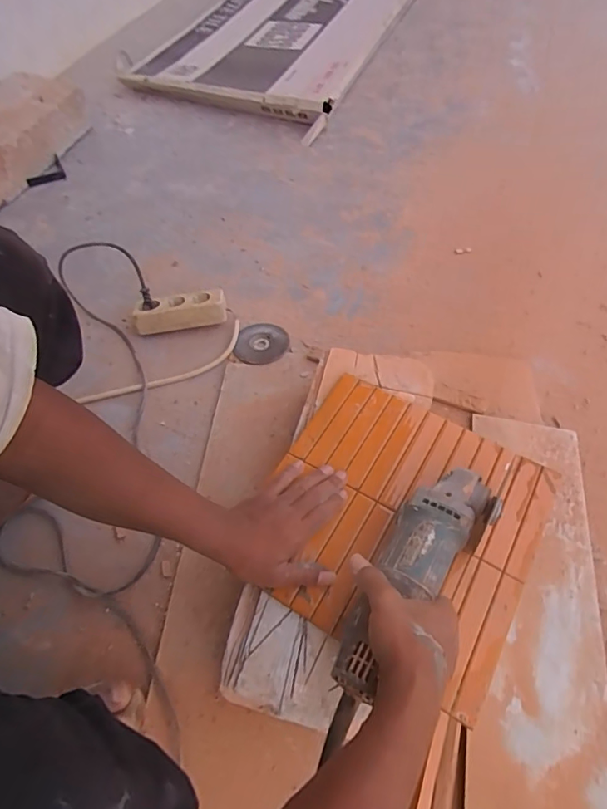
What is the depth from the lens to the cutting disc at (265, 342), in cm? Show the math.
Edge pixels: (234, 345), (289, 345)
Actual size parallel to the image plane ≈ 9.7 cm
Size in the image = 289 − 234 = 55 px
Focal length ≈ 470 px
Distance = focal length × actual size / size in the image = 470 × 9.7 / 55 = 82.9 cm
